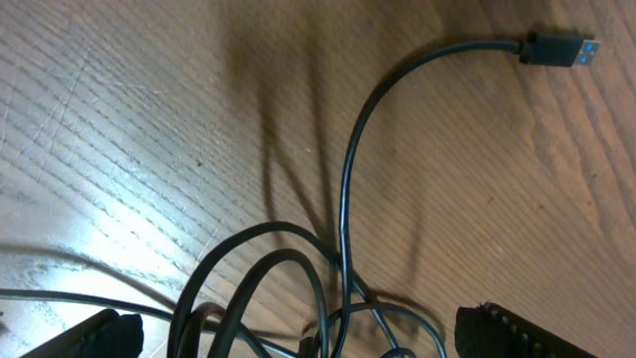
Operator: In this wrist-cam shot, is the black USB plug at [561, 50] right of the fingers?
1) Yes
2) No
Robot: 1)
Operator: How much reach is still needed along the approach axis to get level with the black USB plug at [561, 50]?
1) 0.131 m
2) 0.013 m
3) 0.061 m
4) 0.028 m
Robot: 1)
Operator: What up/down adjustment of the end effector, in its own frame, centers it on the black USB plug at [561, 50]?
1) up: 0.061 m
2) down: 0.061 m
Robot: 1)
